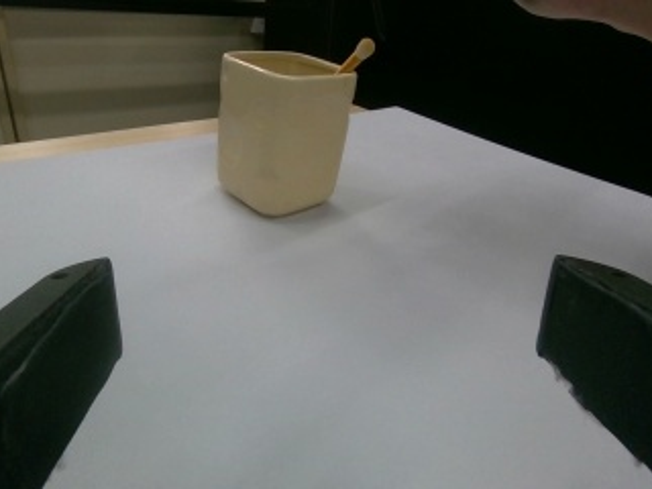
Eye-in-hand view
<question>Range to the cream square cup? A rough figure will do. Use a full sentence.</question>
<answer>The image puts the cream square cup at a depth of 31 centimetres.</answer>
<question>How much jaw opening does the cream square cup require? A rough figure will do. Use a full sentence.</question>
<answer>The width across the cream square cup works out to 10 centimetres.</answer>
